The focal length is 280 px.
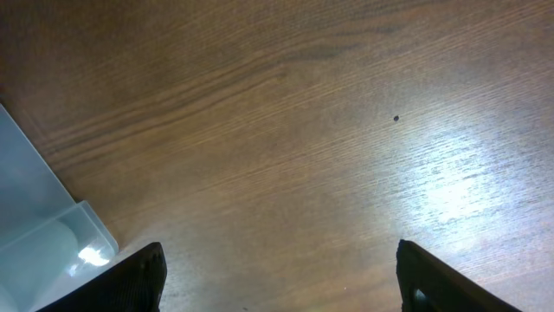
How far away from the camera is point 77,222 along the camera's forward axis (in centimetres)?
29.2

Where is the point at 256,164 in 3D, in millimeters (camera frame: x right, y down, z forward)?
(-17, 9, 269)

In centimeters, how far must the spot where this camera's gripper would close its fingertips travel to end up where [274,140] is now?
17.2

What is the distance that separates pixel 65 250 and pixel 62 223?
0.03m

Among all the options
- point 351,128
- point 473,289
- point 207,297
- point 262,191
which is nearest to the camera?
point 473,289

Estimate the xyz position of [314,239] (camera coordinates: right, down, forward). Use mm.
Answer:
(42, 89, 294)

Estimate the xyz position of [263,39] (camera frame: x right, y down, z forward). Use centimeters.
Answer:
(-0.9, -9.6, 23.2)

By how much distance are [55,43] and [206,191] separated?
0.18 metres

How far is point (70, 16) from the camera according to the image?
0.23 meters

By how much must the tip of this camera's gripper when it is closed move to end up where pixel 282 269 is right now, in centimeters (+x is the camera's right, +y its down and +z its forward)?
(0.9, 9.2, 21.4)

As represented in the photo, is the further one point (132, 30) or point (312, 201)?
point (312, 201)

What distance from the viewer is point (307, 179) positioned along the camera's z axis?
10.71 inches

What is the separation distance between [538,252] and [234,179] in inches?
12.71

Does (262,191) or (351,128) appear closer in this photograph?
(351,128)

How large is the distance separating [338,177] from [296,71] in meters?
0.11

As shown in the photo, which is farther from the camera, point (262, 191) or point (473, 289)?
point (262, 191)

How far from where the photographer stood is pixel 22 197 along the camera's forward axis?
0.953 ft

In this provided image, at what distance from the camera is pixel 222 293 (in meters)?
0.32

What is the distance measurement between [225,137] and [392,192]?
0.17m

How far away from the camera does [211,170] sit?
0.27 meters

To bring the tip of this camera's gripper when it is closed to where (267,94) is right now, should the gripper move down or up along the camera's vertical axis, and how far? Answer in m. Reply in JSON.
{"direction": "up", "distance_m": 0.088}

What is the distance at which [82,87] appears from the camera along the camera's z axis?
25.1cm

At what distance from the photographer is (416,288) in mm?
84

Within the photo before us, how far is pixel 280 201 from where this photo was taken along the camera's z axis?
28.1cm

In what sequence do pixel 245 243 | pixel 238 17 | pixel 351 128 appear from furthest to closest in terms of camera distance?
pixel 245 243, pixel 351 128, pixel 238 17

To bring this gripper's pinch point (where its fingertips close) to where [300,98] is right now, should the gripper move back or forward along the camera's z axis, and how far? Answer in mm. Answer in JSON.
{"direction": "forward", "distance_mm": 152}

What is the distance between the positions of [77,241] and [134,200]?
0.262ft
